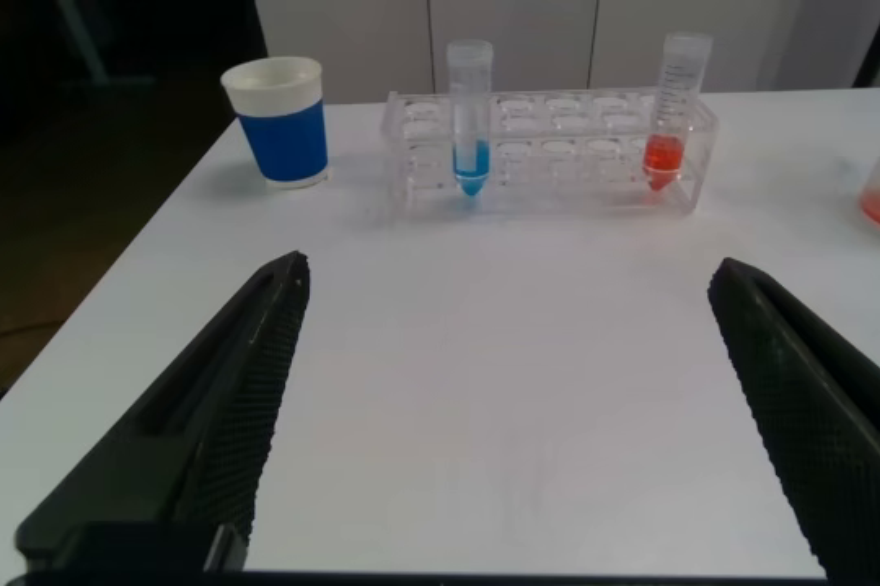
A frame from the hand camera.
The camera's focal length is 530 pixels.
(1) Judging by the image, how wide do you think the blue paper cup is? Spell it out.
Solution: six centimetres
(2) The blue paper cup length? Spell it out.
Solution: eleven centimetres
(3) What distance separates the blue paper cup from the camera? Spell it out.
Solution: forty-three centimetres
